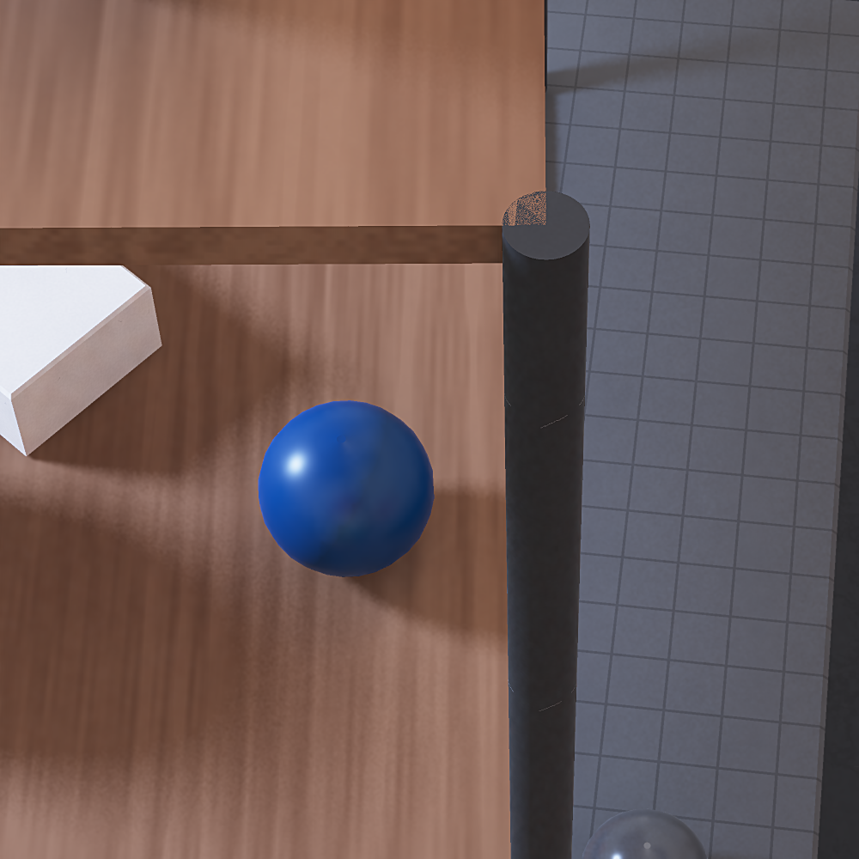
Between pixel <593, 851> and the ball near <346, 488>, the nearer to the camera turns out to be the ball near <346, 488>.
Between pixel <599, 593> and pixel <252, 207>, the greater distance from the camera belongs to pixel <599, 593>.
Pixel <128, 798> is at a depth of 636 mm.
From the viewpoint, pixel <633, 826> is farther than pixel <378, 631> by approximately 224 mm.
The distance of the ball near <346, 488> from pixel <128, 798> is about 89 mm.
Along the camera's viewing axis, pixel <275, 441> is 652 mm out.
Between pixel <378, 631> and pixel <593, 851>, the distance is 252 mm.
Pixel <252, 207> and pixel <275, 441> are 259 mm apart.
